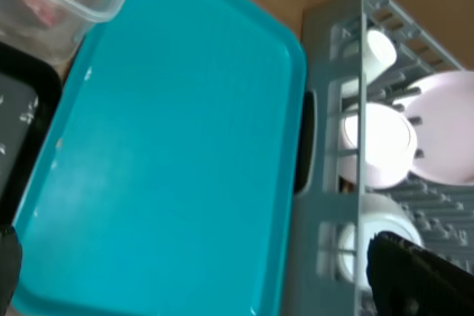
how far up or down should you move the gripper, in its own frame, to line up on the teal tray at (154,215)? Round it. It's 18 centimeters down.
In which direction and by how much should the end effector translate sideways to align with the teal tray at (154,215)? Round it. Best guess: 4 centimeters to the left.
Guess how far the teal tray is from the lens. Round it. It's roughly 37 centimeters from the lens.
